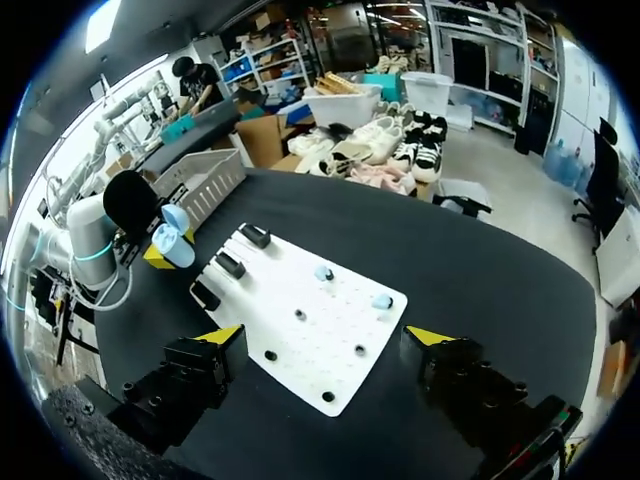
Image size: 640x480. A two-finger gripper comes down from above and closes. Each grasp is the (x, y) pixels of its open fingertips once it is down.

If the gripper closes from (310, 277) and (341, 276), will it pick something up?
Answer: Yes

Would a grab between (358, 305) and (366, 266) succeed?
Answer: No

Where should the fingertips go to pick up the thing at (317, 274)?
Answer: [[312, 275], [339, 282]]

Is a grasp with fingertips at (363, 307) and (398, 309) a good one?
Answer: Yes

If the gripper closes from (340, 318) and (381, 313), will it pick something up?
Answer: No

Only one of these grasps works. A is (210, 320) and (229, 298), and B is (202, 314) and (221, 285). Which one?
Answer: B

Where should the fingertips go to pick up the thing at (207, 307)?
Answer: [[200, 308], [217, 286]]

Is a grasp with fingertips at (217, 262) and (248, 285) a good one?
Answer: Yes

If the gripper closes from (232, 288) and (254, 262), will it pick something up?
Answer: Yes

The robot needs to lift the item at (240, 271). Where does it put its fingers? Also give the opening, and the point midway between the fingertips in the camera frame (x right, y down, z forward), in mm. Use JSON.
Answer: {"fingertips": [[225, 280], [242, 258]], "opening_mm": 42, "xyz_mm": [-135, 27, 295]}

